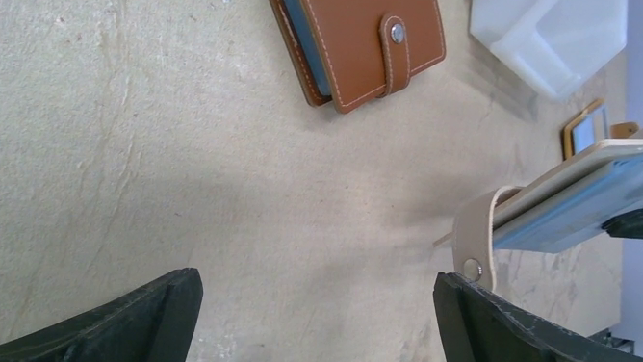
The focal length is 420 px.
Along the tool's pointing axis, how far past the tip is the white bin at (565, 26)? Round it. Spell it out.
twenty-eight centimetres
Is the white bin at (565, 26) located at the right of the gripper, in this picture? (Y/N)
Y
